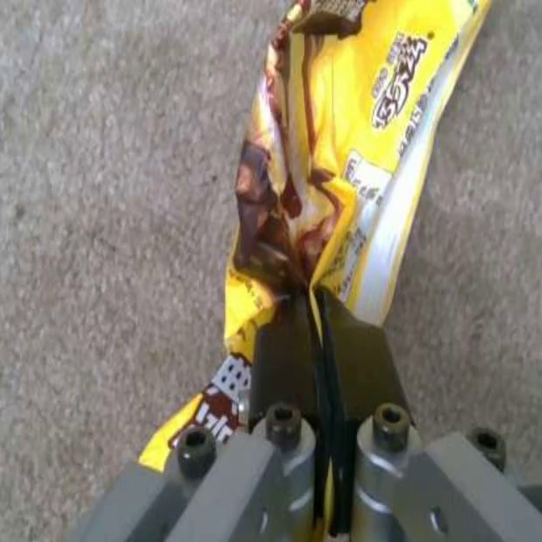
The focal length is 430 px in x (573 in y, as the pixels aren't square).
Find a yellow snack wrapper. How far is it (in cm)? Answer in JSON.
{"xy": [359, 77], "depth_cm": 14.1}
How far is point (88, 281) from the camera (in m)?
0.15
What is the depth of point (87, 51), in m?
0.16
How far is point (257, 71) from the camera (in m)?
0.17
